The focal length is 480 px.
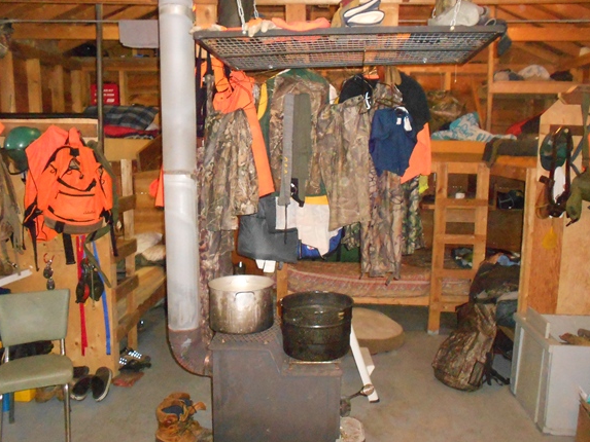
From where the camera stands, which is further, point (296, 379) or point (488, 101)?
point (488, 101)

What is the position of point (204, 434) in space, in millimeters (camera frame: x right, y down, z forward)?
(-545, 1286, 2877)

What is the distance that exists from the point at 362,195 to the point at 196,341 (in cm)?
129

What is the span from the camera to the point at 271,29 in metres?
2.21

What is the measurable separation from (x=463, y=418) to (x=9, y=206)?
11.3 feet

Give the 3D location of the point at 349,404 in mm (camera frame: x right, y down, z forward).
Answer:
(365, 1226, 3166)

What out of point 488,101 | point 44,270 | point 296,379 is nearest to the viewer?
point 296,379

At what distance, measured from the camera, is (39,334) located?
304 cm

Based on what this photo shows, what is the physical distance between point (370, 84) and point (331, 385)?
1781mm

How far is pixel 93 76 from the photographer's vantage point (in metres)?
6.56

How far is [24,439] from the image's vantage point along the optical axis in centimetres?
294

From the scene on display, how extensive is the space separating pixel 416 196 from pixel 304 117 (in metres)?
1.12

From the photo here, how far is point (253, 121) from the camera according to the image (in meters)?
2.83

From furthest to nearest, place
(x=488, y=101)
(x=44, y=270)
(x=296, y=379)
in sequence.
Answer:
1. (x=488, y=101)
2. (x=44, y=270)
3. (x=296, y=379)

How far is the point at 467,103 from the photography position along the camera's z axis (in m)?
6.38

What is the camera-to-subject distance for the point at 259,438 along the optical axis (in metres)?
2.48

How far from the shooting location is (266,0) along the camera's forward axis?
3.32 meters

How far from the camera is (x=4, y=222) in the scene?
3.35m

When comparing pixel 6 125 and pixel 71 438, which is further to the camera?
pixel 6 125

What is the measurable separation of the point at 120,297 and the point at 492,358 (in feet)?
9.66

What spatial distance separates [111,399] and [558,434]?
301 cm

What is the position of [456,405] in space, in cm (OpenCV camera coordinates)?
(115, 131, 335)

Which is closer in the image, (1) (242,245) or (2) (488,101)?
(1) (242,245)
